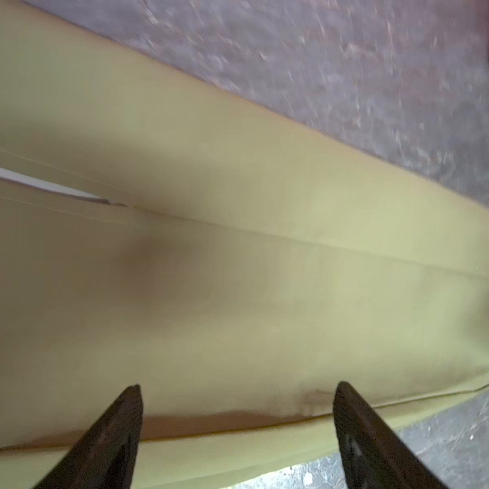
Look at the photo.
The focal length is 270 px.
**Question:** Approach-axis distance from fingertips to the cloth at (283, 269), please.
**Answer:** Around 0.098 m forward.

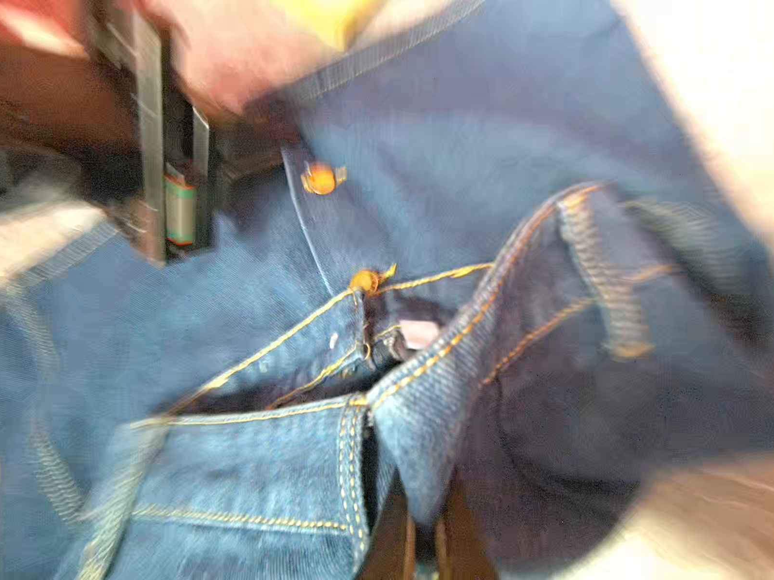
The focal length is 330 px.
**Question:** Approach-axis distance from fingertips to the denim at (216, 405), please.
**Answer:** Around 0.075 m forward.

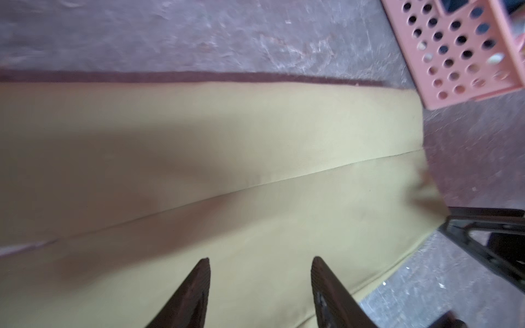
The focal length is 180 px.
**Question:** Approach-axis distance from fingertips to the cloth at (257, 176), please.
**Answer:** Around 0.067 m forward.

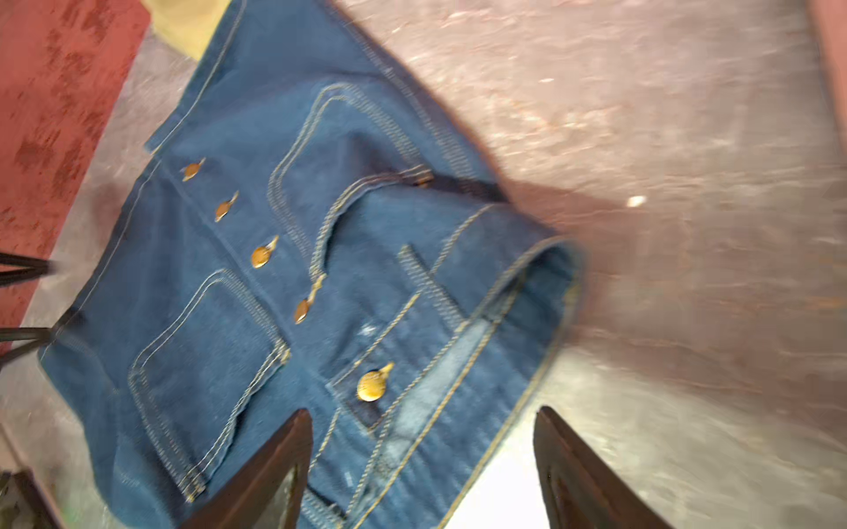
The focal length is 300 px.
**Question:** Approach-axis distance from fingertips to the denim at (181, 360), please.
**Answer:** Around 0.142 m forward.

